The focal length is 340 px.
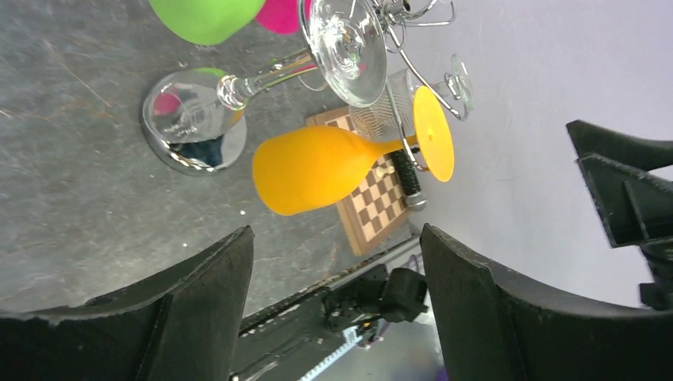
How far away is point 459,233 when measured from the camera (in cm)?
85.9

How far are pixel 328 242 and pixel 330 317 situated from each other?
134 mm

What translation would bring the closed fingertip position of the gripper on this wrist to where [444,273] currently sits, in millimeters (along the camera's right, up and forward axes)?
(37, -10, -31)

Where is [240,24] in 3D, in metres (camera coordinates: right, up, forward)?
(-0.087, 0.143, 0.291)

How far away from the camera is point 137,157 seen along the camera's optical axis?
16.47 inches

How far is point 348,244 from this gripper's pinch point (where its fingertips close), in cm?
54.5

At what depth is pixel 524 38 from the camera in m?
0.697

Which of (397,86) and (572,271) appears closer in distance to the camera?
(397,86)

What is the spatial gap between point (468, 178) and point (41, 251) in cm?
77.6

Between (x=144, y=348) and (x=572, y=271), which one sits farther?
(x=572, y=271)

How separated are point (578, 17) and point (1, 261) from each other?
913mm

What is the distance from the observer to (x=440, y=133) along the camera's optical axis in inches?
11.22

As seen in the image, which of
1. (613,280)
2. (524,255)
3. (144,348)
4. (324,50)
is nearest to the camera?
(144,348)

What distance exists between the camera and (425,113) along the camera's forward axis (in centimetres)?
26.1

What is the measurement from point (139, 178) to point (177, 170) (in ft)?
0.158

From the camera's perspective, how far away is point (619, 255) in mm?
662

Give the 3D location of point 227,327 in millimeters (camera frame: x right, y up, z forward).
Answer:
(-38, -45, 114)

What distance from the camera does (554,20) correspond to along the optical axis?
2.165 ft

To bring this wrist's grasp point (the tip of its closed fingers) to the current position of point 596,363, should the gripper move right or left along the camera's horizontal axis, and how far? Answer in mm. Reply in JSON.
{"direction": "right", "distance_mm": 41}

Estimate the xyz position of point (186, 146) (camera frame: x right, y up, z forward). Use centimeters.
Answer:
(-20.8, 6.1, 45.5)

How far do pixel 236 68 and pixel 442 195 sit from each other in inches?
22.47

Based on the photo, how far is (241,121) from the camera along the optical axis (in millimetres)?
525

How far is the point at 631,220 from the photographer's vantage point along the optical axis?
27.9cm

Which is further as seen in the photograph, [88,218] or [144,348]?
[88,218]

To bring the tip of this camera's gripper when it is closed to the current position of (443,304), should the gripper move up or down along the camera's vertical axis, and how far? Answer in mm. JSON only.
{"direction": "down", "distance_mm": 20}

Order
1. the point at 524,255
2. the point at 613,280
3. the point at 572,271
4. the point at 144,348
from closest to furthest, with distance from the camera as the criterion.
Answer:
1. the point at 144,348
2. the point at 613,280
3. the point at 572,271
4. the point at 524,255

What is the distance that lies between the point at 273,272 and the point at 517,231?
554 millimetres
